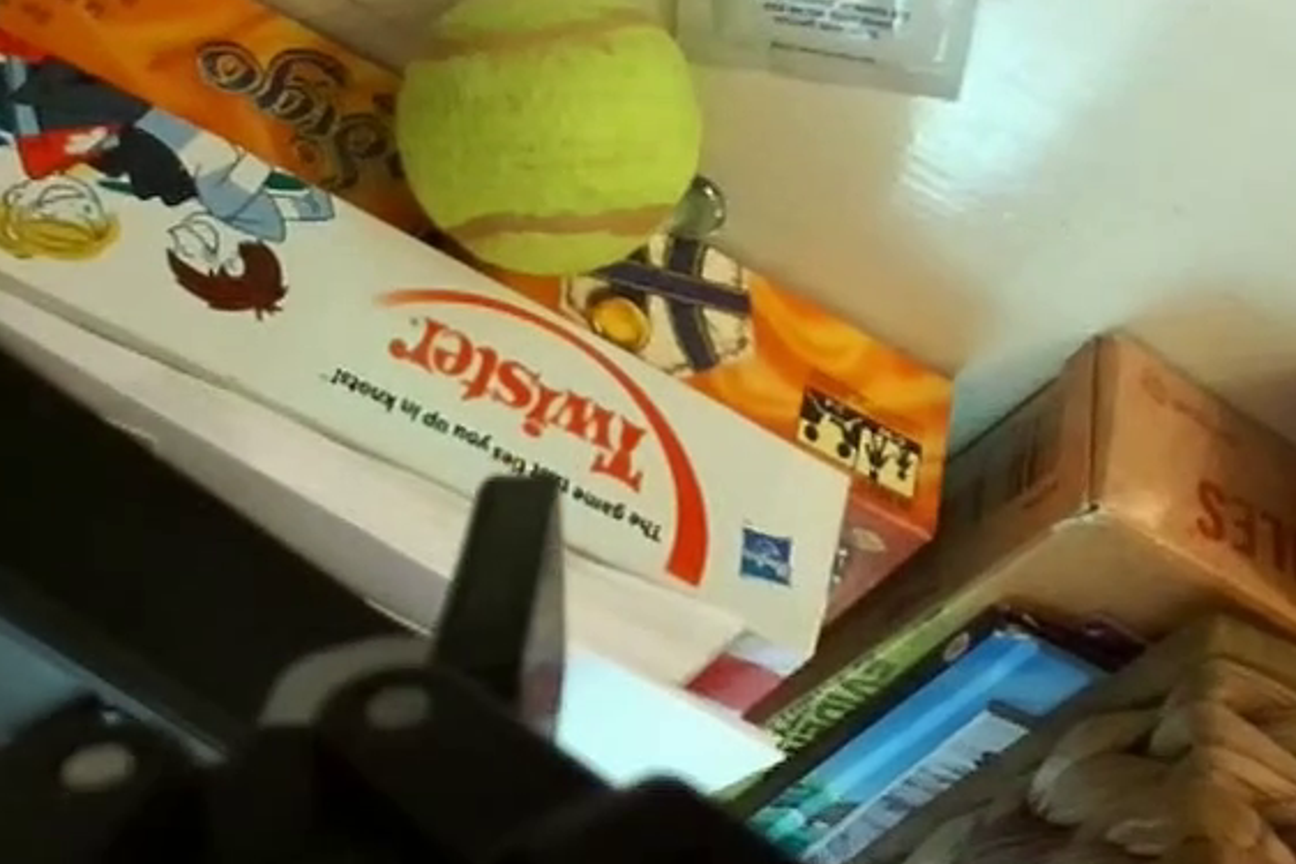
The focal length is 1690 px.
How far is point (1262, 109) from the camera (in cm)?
35.3
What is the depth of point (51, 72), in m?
0.33
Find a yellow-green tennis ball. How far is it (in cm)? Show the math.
Pixel: (547, 95)
Endpoints: (397, 125), (699, 125)
Size in pixels = 699 - 397 = 302 px
Actual size ≈ 6.1 cm
Depth = focal length · actual size / size in pixels = 1690 · 6.1 / 302 = 34.1 cm
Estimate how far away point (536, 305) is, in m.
0.36
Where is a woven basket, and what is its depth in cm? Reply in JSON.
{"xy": [1244, 775], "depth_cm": 35.1}
